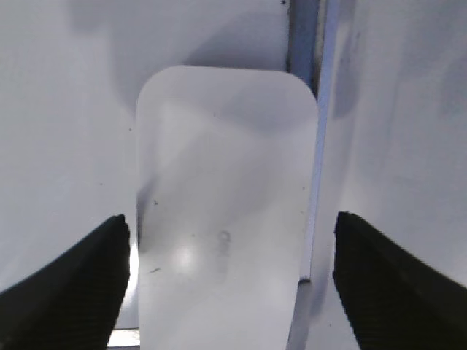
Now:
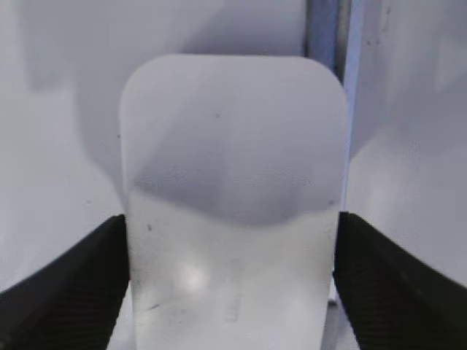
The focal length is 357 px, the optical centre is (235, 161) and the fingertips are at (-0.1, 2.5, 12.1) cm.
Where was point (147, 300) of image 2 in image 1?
[150, 264]
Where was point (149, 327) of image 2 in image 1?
[150, 288]
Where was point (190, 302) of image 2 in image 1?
[186, 267]
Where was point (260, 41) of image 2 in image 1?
[250, 56]
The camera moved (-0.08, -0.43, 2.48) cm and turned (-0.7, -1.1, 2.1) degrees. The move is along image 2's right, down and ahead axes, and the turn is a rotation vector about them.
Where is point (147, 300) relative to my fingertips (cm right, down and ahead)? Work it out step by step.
Same point in image 1: (150, 264)
Lens distortion: small
Without the rotation = (150, 264) rotated by (0.7, 1.1, -2.1) degrees = (161, 262)
Shift in y = 262 - 300 = -38 px
Pixels from centre = 262 - 161 = 101 px
Depth = (focal length * move down - pixels from centre * move ahead) / shift = (357 * (-0.43) - 101 * 2.48) / (-38) = (-153.51 - 250.48) / (-38) = -403.99 / (-38) = 10.6 cm
Right of the camera = (x - centre x) * depth / focal length = (147 - 235) * 10.6 / 357 = -2.6 cm
Down from the camera = (y - centre y) * depth / focal length = (300 - 161) * 10.6 / 357 = 4.1 cm
From the fingertips = (right, down, depth) - fingertips = (-2.6, 4.1, 10.6) - (-0.1, 2.5, 12.1) = (-2.5, 1.6, -1.5) cm
Between the fingers? maybe
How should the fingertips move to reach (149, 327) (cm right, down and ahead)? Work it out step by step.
Same point in image 1: (150, 288)
Lens distortion: small
Without the rotation = (150, 288) rotated by (0.7, 1.1, -2.1) degrees = (162, 285)
Shift in y = 285 - 327 = -42 px
Pixels from centre = 285 - 161 = 124 px
Depth = (focal length * move down - pixels from centre * move ahead) / shift = (357 * (-0.43) - 124 * 2.48) / (-42) = (-153.51 - 307.52) / (-42) = -461.03 / (-42) = 11.0 cm
Right of the camera = (x - centre x) * depth / focal length = (149 - 235) * 11.0 / 357 = -2.6 cm
Down from the camera = (y - centre y) * depth / focal length = (327 - 161) * 11.0 / 357 = 5.1 cm
From the fingertips = (right, down, depth) - fingertips = (-2.6, 5.1, 11.0) - (-0.1, 2.5, 12.1) = (-2.5, 2.6, -1.1) cm
Between the fingers? no
